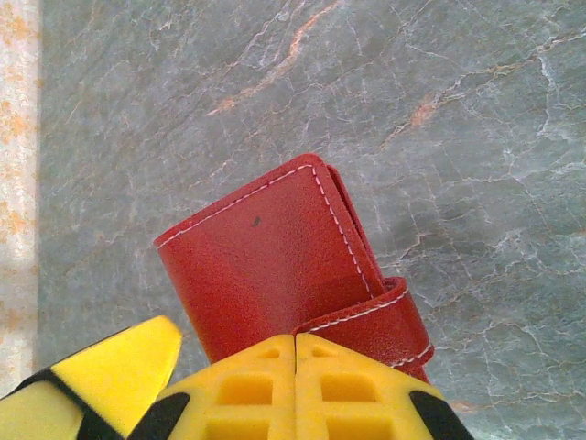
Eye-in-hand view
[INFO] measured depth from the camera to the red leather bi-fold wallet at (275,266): 10.5 cm.
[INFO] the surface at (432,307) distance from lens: 20.7 cm.
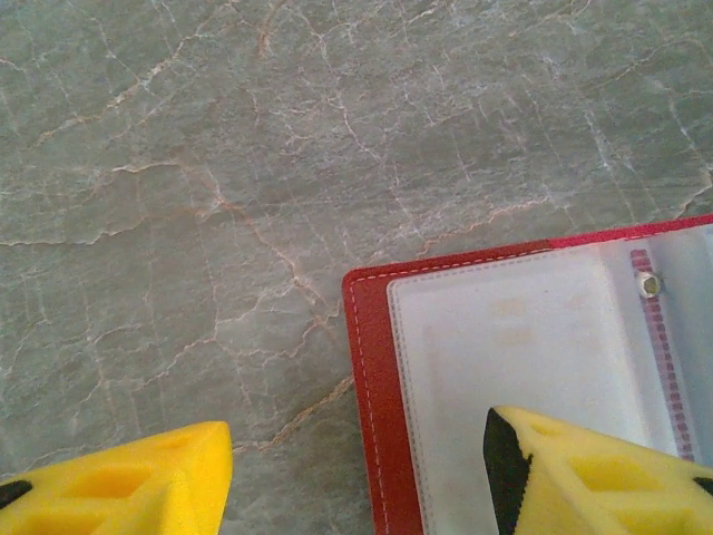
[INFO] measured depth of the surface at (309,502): 12.6 cm.
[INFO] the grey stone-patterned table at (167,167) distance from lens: 14.4 cm.
